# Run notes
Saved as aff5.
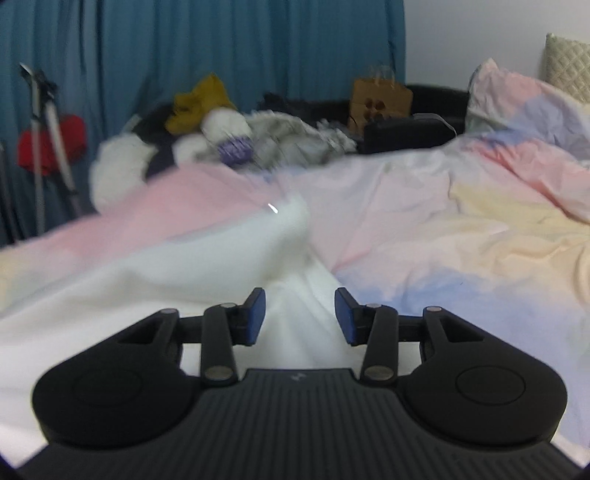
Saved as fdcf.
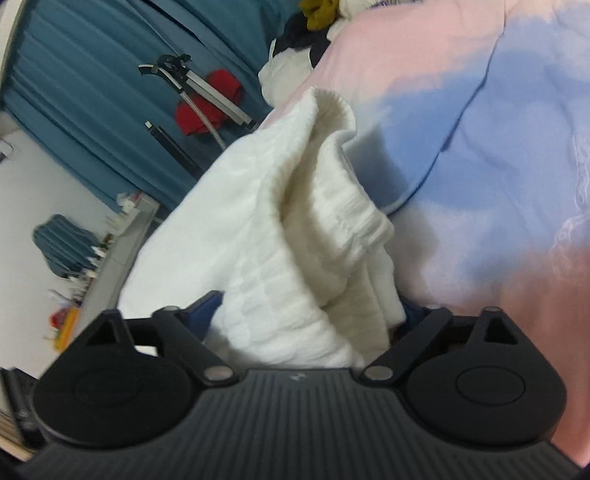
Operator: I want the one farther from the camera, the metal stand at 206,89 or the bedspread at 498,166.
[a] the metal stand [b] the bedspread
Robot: [a]
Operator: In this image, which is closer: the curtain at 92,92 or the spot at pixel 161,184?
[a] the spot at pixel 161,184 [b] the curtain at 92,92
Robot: [b]
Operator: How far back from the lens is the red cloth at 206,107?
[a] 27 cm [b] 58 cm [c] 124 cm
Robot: [c]
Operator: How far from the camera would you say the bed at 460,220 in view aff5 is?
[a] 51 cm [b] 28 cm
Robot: [b]
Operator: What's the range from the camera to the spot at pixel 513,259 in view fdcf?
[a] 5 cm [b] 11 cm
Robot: [b]
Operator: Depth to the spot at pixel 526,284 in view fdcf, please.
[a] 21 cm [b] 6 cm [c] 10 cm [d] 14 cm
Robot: [c]
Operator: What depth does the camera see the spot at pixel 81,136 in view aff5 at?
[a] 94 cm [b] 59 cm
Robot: [a]
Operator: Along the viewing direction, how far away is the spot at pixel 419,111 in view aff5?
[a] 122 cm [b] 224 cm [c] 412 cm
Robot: [a]
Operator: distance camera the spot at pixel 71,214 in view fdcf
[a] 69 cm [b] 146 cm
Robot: [b]
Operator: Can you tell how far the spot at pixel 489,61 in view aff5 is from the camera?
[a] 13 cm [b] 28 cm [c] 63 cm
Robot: [c]
